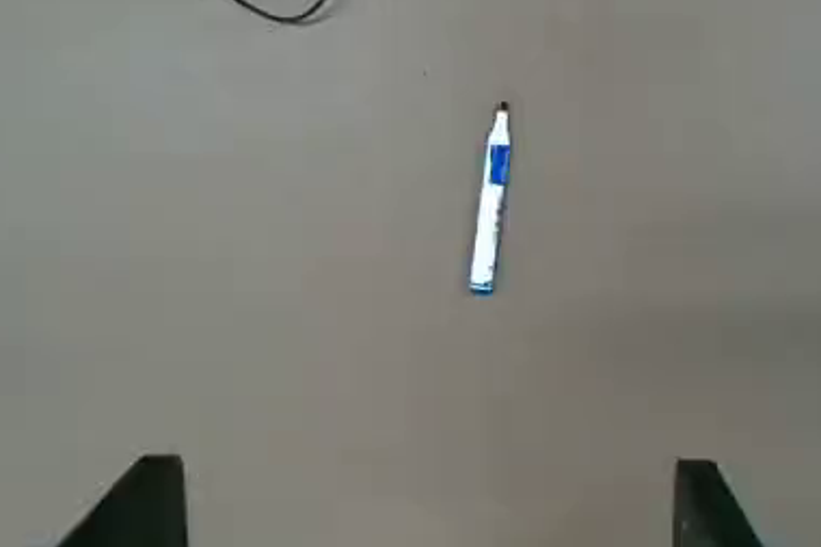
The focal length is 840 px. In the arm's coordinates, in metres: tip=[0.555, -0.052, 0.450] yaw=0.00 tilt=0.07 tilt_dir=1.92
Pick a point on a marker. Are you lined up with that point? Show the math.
Marker: pixel (487, 204)
Going straight down, the gripper lands at: (492, 232)
Error right in the picture: about -0.004 m
Error up in the picture: about 0.020 m
Picture right, in the arm's axes = (cos(yaw), sin(yaw)) = (cos(0.00), sin(0.00)) = (1.000, 0.000)
Picture up, in the arm's axes = (-sin(yaw), cos(yaw)) = (0.000, 1.000)
Move = error right * picture right + error up * picture up = -0.004 * (1.000, 0.000) + 0.020 * (0.000, 1.000) = (-0.004, 0.020) m
Goal = tip + move = (0.555, -0.052) + (-0.004, 0.020) = (0.551, -0.032) m
Length of the move = sqrt((-0.004)^2 + 0.020^2) = 0.02040 m
Lined up (within 0.02 m)? 0.02040 >= 0.02, so no
